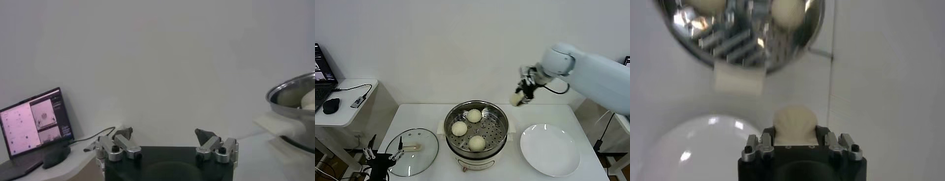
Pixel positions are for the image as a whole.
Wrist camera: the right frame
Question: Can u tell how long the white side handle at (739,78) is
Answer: 3.2 inches

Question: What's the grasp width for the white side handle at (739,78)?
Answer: 1.8 inches

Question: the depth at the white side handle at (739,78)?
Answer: 10.8 inches

